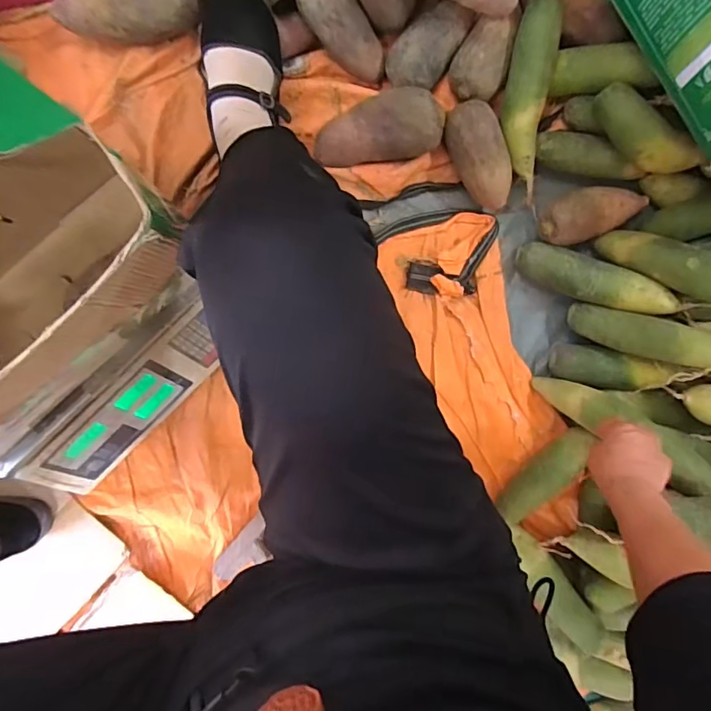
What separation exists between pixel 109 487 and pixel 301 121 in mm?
559

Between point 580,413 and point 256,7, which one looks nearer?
point 256,7

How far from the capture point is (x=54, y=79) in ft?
2.057

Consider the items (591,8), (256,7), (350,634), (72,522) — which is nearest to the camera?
(350,634)

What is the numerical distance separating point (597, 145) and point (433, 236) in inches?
10.02

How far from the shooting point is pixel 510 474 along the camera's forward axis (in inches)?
28.80

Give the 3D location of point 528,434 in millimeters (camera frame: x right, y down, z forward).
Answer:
(259, 116, 729)

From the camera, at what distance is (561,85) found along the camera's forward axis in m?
0.637

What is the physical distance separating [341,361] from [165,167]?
19.40 inches

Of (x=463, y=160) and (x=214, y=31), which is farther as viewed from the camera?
(x=463, y=160)

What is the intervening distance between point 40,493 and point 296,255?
60.6 cm

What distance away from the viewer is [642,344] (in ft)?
2.054

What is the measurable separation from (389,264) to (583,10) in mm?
414

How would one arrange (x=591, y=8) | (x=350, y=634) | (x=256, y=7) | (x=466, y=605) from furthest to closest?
1. (x=591, y=8)
2. (x=256, y=7)
3. (x=466, y=605)
4. (x=350, y=634)

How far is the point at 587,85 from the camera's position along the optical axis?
2.040 feet

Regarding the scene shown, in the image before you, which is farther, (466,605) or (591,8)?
(591,8)

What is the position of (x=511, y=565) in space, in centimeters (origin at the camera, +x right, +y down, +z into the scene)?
(13.1, 17.4, 41.3)

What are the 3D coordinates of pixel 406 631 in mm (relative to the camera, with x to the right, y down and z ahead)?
(34, 177, 325)

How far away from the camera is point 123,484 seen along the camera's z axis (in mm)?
693

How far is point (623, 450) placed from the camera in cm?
50.8

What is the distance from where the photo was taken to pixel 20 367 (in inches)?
13.18

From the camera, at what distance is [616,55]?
602 millimetres

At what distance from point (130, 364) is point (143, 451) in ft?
0.506
